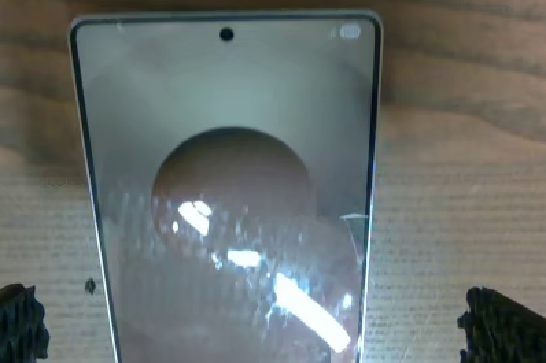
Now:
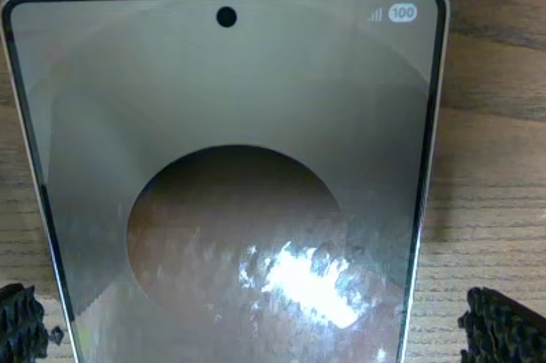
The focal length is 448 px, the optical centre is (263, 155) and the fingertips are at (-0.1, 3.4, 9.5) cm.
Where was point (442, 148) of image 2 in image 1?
[386, 136]
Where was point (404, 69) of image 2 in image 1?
[353, 75]
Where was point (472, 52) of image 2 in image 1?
[407, 62]
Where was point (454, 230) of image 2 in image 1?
[402, 201]
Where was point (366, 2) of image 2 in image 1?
[325, 24]
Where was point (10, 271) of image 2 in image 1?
[58, 230]
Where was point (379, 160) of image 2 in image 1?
[339, 144]
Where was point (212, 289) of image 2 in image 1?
[215, 244]
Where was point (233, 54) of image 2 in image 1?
[232, 62]
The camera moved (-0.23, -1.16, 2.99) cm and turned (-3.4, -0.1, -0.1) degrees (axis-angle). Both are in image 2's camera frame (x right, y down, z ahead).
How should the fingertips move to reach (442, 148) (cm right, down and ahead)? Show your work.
In image 1: (386, 136)
Lens distortion: small
Corrected for the turn = (386, 136) rotated by (3.4, 0.1, 0.1) degrees = (387, 109)
Disparity in x = 387 - 442 = -55 px
Pixels from centre = 387 - 263 = 124 px
Depth = (focal length · move right - pixels from centre · move ahead) / disparity = (448 · (-0.23) - 124 · 2.99) / (-55) = (-103.04 - 370.76) / (-55) = -473.8 / (-55) = 8.6 cm
Right of the camera = (x - centre x) · depth / focal length = (442 - 263) · 8.6 / 448 = 3.4 cm
Down from the camera = (y - centre y) · depth / focal length = (148 - 155) · 8.6 / 448 = -0.1 cm
From the fingertips = (right, down, depth) - fingertips = (3.4, -0.1, 8.6) - (-0.1, 3.4, 9.5) = (3.5, -3.5, -0.9) cm
Would closing now pinch that exact spot? no
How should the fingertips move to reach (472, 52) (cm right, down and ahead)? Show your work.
In image 1: (407, 62)
Lens distortion: small
Corrected for the turn = (407, 62) rotated by (3.4, 0.1, 0.1) degrees = (410, 34)
Disparity in x = 410 - 472 = -62 px
Pixels from centre = 410 - 263 = 147 px
Depth = (focal length · move right - pixels from centre · move ahead) / disparity = (448 · (-0.23) - 147 · 2.99) / (-62) = (-103.04 - 439.53) / (-62) = -542.57 / (-62) = 8.8 cm
Right of the camera = (x - centre x) · depth / focal length = (472 - 263) · 8.8 / 448 = 4.1 cm
Down from the camera = (y - centre y) · depth / focal length = (52 - 155) · 8.8 / 448 = -2.0 cm
From the fingertips = (right, down, depth) - fingertips = (4.1, -2.0, 8.8) - (-0.1, 3.4, 9.5) = (4.2, -5.4, -0.7) cm
Would closing now pinch that exact spot? no
